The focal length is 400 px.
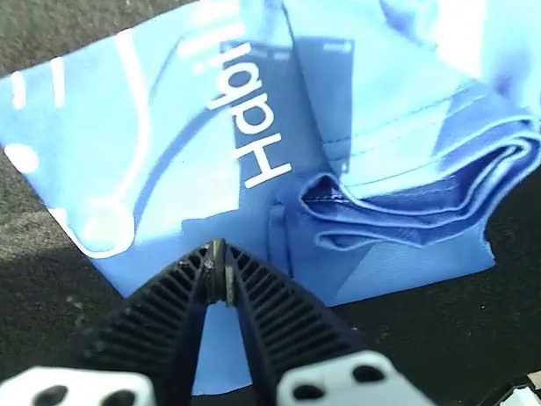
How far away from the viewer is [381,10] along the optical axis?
0.142 meters

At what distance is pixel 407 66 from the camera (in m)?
0.146

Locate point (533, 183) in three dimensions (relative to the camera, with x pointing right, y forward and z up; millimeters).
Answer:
(118, 179, 9)

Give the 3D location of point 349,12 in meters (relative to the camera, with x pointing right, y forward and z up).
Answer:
(0.028, 0.141, 0.068)

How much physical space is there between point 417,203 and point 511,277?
76 millimetres

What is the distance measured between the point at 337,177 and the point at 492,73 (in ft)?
0.226

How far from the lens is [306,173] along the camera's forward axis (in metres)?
0.162

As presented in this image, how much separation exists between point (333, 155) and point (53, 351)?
0.187m

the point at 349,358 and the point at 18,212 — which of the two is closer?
the point at 349,358

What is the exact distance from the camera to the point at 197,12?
14.6cm

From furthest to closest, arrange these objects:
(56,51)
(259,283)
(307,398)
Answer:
(56,51)
(259,283)
(307,398)

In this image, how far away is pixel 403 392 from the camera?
0.073 metres

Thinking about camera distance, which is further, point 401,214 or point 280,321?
point 401,214

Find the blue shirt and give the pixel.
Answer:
[162,149]

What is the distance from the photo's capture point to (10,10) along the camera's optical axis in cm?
15.4

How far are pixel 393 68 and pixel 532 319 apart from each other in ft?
0.500

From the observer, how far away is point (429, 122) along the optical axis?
15.1 centimetres

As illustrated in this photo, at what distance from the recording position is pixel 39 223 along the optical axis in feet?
0.617
